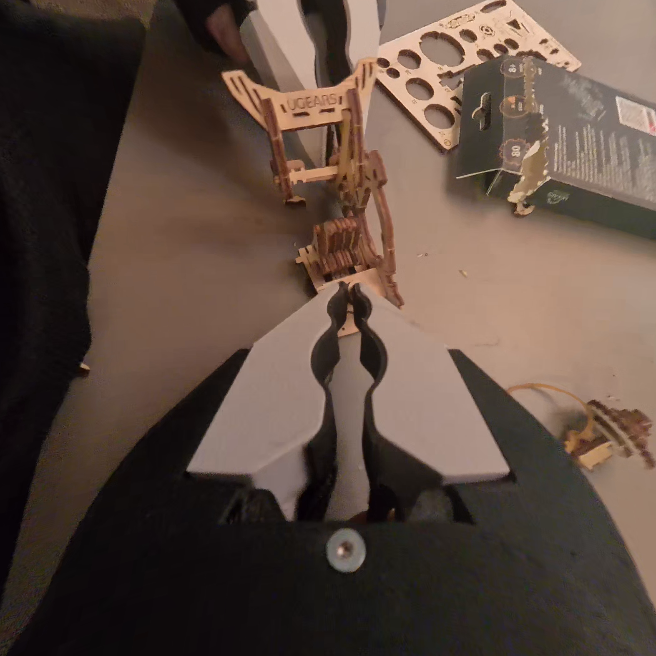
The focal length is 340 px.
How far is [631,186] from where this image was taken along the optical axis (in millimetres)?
186

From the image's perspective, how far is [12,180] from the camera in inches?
4.02

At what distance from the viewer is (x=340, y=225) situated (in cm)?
14.4

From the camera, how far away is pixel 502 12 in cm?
25.2

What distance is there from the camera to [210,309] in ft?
0.532

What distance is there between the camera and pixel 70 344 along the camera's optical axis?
0.362ft

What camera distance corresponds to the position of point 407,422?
7.3 cm

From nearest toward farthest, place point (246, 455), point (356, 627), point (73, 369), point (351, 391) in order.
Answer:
point (356, 627) < point (246, 455) < point (73, 369) < point (351, 391)

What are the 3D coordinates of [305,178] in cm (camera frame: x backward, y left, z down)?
(-13.8, 0.9, -6.2)

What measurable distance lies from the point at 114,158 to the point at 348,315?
148 millimetres

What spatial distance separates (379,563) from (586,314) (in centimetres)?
20.6

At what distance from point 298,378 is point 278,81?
0.125 m

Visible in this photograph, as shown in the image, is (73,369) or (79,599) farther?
(73,369)

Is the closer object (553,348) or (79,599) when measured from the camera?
(79,599)

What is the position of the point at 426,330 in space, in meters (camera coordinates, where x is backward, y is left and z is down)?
(-0.173, -0.052, 0.001)

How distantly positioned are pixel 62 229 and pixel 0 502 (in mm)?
93

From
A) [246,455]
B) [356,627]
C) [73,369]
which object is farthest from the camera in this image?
[73,369]

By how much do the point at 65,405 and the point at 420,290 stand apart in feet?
0.552

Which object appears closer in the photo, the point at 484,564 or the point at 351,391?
the point at 484,564

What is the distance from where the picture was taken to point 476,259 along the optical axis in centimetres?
19.0

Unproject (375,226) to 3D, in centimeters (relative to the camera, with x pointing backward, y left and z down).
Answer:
(-18.6, -2.8, -5.8)

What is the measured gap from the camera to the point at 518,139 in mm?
182

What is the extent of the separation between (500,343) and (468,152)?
0.116 meters
